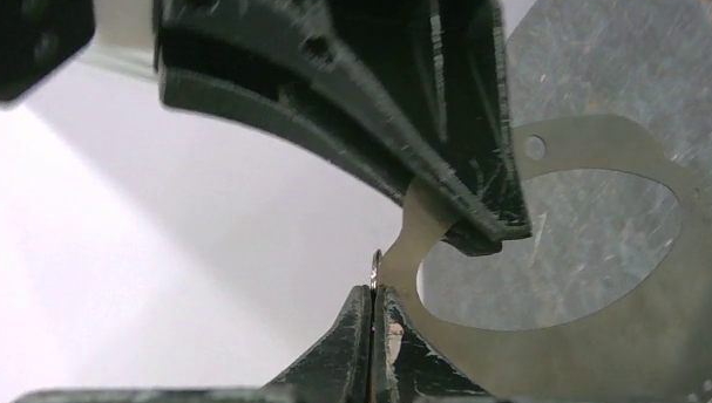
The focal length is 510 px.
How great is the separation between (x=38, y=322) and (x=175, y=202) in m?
0.27

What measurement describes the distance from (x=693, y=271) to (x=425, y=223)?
0.317 feet

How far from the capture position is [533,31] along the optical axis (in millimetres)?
751

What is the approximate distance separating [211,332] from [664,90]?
2.184 ft

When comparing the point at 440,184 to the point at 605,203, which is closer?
the point at 440,184

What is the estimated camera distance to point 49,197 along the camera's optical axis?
79.4 cm

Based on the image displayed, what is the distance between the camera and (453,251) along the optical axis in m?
0.82

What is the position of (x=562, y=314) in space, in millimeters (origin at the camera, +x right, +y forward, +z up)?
(225, 535, -123)

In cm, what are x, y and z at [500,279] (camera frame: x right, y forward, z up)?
(19.4, 66.6, -10.5)

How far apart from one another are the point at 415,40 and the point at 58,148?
0.84 meters

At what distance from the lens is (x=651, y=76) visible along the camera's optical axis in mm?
502

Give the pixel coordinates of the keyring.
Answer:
[639,340]

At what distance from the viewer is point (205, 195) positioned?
2.905ft

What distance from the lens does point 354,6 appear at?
0.16 m

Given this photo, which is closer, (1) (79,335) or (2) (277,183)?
(1) (79,335)

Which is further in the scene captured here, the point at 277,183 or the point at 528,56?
the point at 277,183

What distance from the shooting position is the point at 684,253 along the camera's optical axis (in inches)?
6.68

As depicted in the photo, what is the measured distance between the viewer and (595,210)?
0.53 meters
